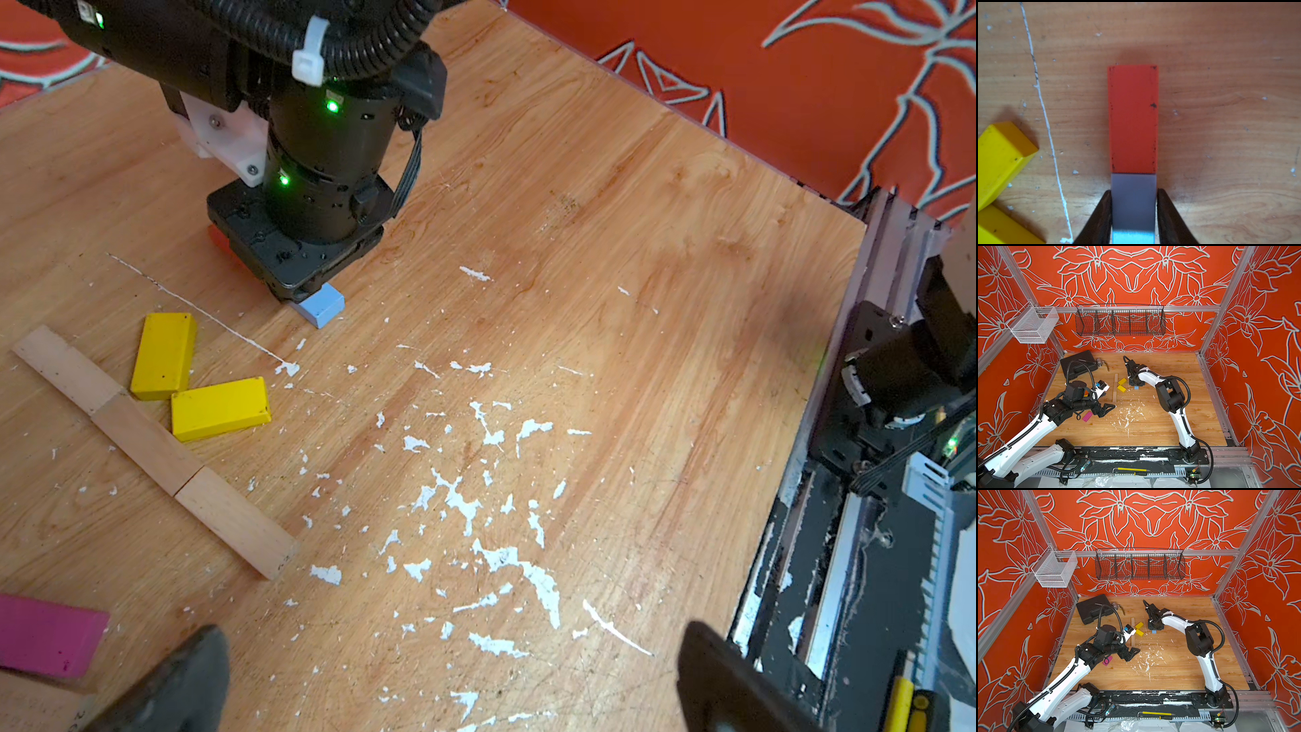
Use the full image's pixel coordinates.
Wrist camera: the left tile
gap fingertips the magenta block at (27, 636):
11 in
